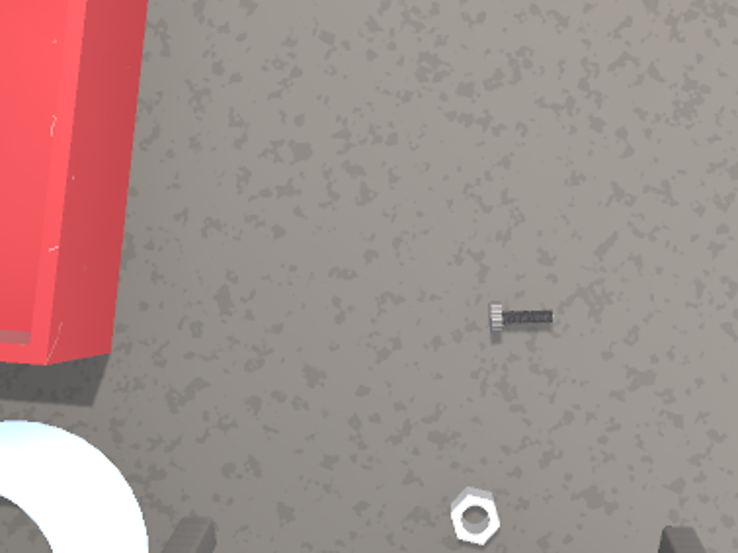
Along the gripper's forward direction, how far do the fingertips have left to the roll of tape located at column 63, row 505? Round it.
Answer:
Only counting the approach direction, the roll of tape located at column 63, row 505 is forward of the fingertip plane by 5 centimeters.
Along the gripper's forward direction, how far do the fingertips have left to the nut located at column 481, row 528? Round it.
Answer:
Only counting the approach direction, the nut located at column 481, row 528 is forward of the fingertip plane by 6 centimeters.
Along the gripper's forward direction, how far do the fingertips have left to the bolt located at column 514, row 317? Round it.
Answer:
Only counting the approach direction, the bolt located at column 514, row 317 is forward of the fingertip plane by 8 centimeters.
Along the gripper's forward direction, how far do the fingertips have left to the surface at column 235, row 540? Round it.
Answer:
Only counting the approach direction, the surface at column 235, row 540 is forward of the fingertip plane by 6 centimeters.
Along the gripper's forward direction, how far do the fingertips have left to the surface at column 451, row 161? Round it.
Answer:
Only counting the approach direction, the surface at column 451, row 161 is forward of the fingertip plane by 11 centimeters.
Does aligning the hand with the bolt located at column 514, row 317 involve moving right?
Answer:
yes
